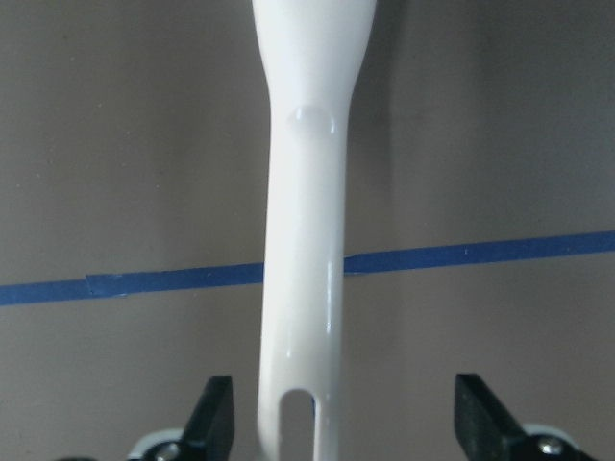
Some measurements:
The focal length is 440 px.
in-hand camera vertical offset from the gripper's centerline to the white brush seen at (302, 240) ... 6 centimeters up
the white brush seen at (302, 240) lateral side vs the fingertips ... left
